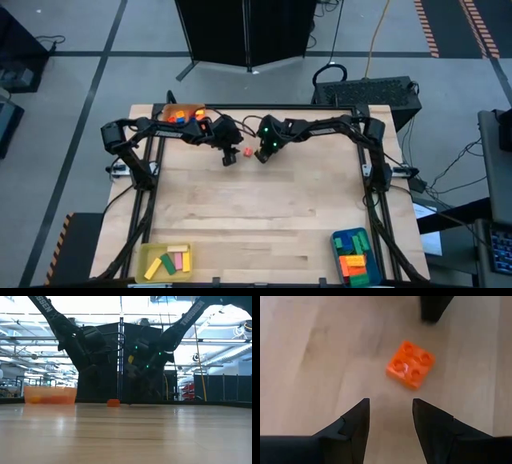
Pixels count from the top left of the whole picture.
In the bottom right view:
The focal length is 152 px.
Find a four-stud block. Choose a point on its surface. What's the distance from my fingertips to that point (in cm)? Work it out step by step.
Where the fingertips would meet: at (391, 407), depth ≈ 11.0 cm
Four-stud block: at (410, 364), depth ≈ 13.2 cm
Forward = object depth - fingertip depth = 13.2 - 11.0 = 2.2 cm
Right of the fingertips ≈ 1.9 cm
Down from the fingertips ≈ -3.4 cm
Straight-line distance = √(forward² + right² + down²) = √(2.2² + 1.9² + (-3.4)²) = 4.5 cm
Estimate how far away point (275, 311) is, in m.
0.166
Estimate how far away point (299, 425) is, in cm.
13.8
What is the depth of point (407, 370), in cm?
13.1
